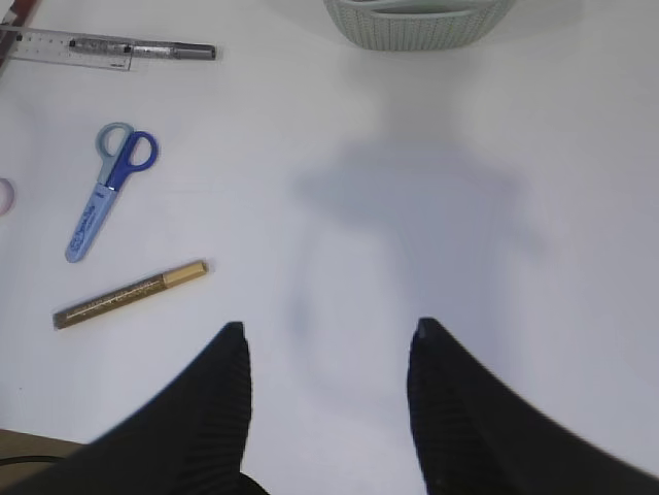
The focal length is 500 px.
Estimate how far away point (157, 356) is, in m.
0.41
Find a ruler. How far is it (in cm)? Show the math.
Position in the image: (37, 45)
Edge pixels: (106, 68), (109, 36)
Span in the image = sqrt((109 - 106)**2 + (68 - 36)**2) = 32 px
Real span ~ 2.7 cm
Distance from the camera = focal length * real span / span in the image = 500 * 2.7 / 32 = 42.2 cm
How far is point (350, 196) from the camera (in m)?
0.41
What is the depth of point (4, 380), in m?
0.42
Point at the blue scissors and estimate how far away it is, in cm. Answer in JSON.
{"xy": [117, 167], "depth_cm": 42.8}
